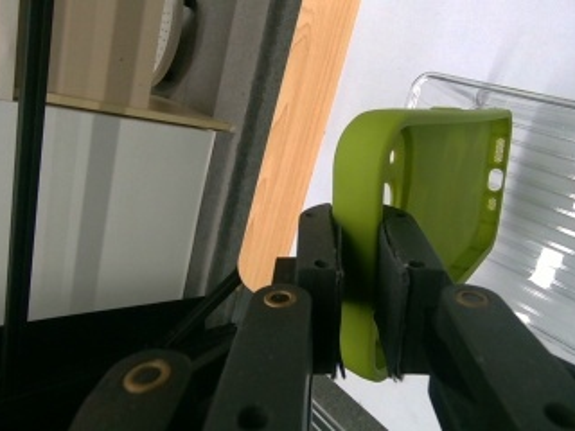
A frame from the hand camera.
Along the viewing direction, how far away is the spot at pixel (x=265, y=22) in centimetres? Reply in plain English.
Approximately 134.5 cm.

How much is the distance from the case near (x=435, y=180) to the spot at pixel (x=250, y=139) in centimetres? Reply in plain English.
Roughly 132.0 cm.

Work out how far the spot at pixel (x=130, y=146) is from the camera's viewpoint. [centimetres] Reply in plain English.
I'd say 126.7 cm.

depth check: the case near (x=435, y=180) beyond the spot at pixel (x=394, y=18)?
no

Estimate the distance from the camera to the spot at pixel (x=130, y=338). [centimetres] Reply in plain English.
Somewhere near 117.7 cm.

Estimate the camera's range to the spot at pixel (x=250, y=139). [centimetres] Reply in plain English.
Approximately 142.9 cm.

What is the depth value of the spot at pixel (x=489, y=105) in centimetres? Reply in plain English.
It's 24.5 cm away.

